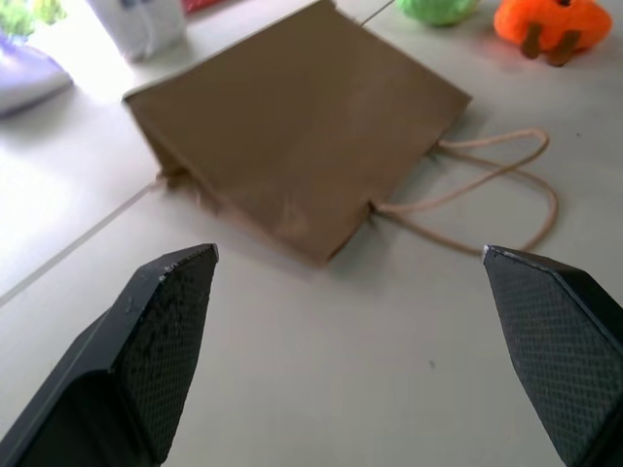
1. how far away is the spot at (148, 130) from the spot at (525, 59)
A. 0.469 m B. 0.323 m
B. 0.323 m
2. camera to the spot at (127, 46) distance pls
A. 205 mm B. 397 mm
B. 397 mm
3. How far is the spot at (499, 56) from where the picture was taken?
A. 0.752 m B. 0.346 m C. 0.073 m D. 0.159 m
B. 0.346 m
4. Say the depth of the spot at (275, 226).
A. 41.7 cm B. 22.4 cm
B. 22.4 cm
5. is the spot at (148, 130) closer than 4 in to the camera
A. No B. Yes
A. No
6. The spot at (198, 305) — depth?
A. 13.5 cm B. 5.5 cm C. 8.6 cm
C. 8.6 cm
